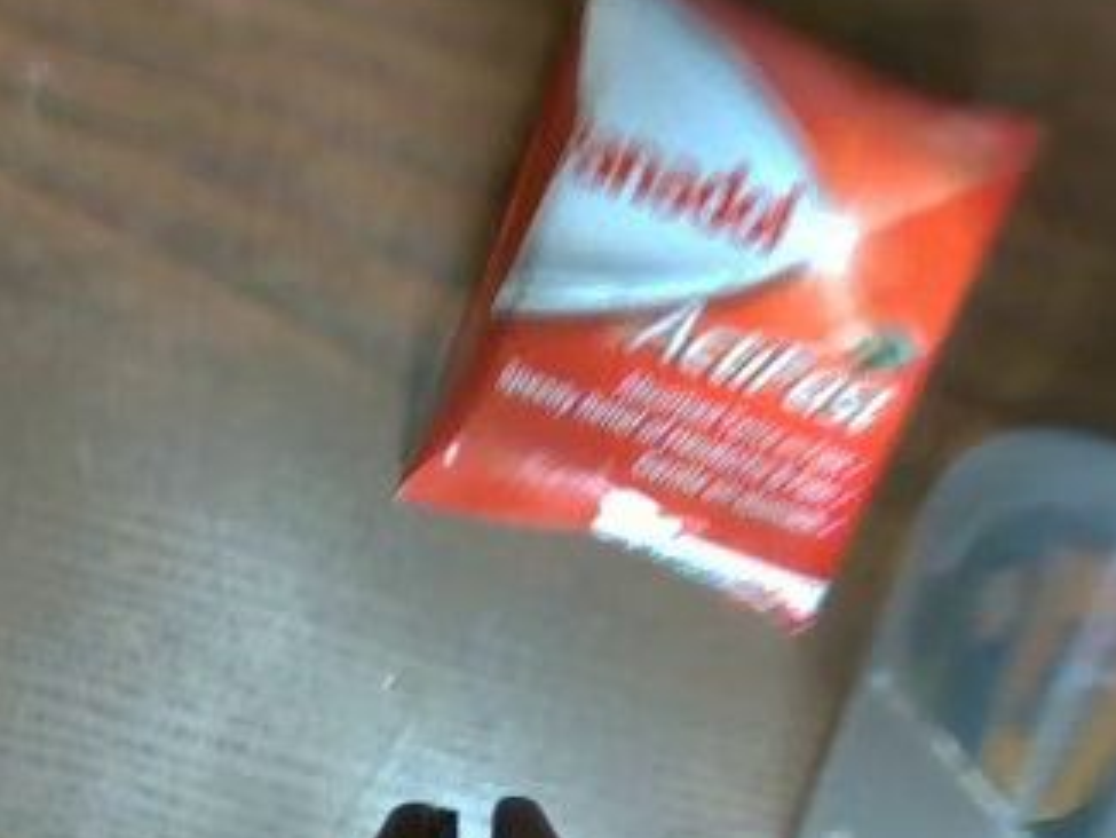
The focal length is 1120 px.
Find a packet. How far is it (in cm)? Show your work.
Position in the image: (757, 200)
Edges: (631, 544), (817, 49)
Size in the image = sqrt((817 - 631)^2 + (544 - 49)^2) = 529 px
True size ≈ 7.6 cm
Distance = focal length * true size / size in the image = 1120 * 7.6 / 529 = 16.1 cm
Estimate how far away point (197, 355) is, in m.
0.201
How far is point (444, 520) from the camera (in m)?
0.206
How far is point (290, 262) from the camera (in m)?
0.197
